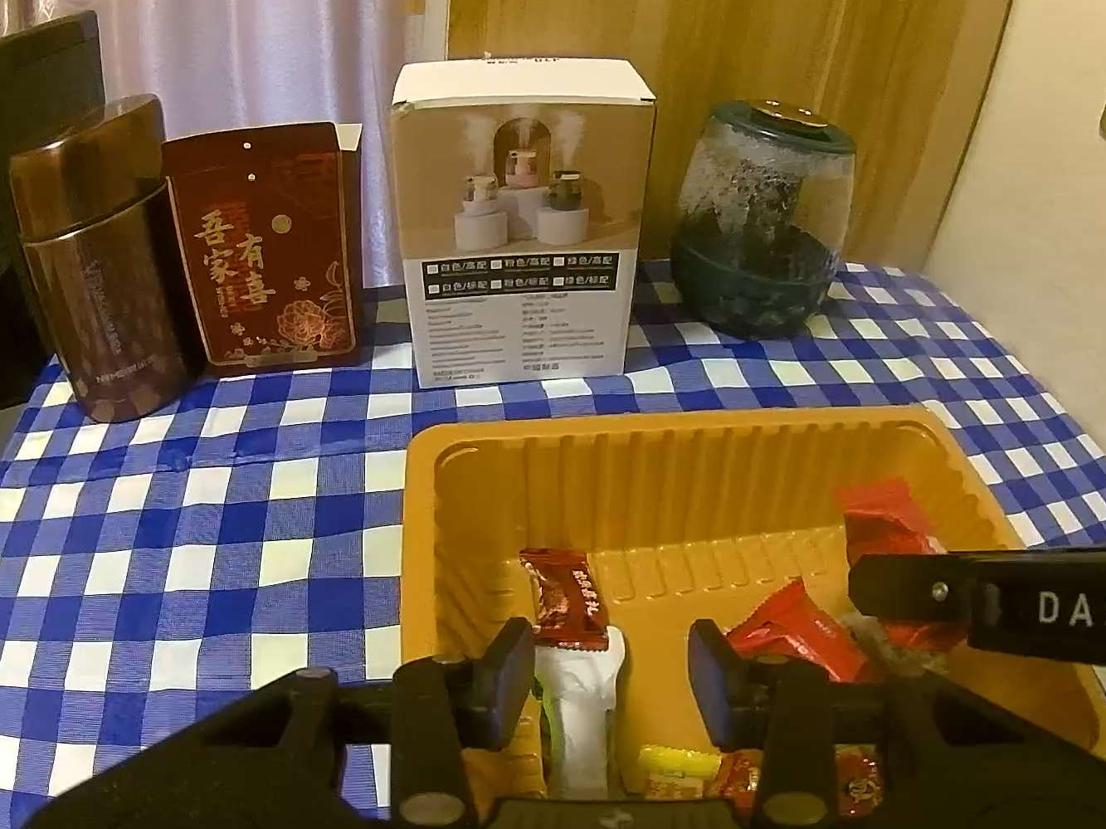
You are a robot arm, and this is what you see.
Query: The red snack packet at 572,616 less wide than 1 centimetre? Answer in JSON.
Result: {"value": false}
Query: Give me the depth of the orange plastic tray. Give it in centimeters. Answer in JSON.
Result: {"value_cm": 30.3}
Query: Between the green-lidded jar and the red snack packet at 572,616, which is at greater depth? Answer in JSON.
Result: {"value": "green-lidded jar"}
